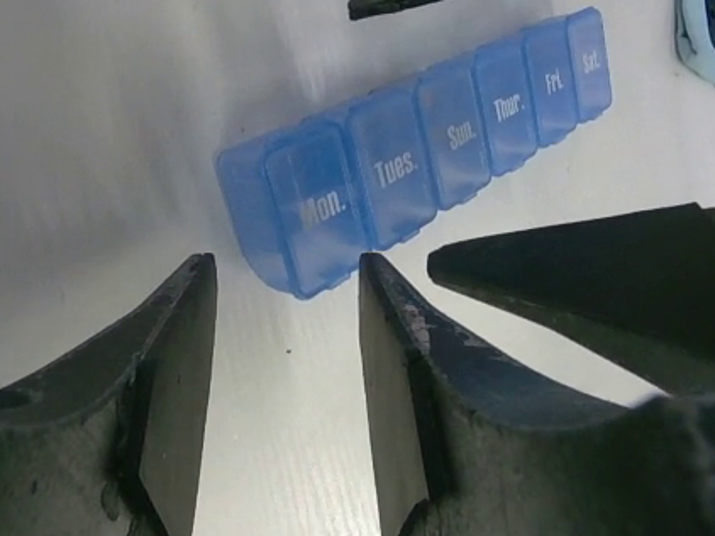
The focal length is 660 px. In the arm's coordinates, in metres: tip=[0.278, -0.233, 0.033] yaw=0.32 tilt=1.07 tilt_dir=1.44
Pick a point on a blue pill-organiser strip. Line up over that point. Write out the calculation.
Blue pill-organiser strip: at (343, 184)
Spot straight below the gripper: (268, 265)
Gap right in the image ≈ 0.020 m
Gap up in the image ≈ 0.020 m
Image right, in the arm's axes = (cos(yaw), sin(yaw)) = (cos(0.32), sin(0.32)) = (0.949, 0.315)
Image up, in the arm's axes = (-sin(yaw), cos(yaw)) = (-0.315, 0.949)
Move = gap right × image right + gap up × image up = 0.020 × (0.949, 0.315) + 0.020 × (-0.315, 0.949) = (0.013, 0.025) m
Target = tip + move = (0.278, -0.233) + (0.013, 0.025) = (0.291, -0.208) m
Length of the move = √(0.013² + 0.025²) = 0.028 m
Lined up to begin with (within 0.02 m)? 0.028 ≥ 0.02, so no
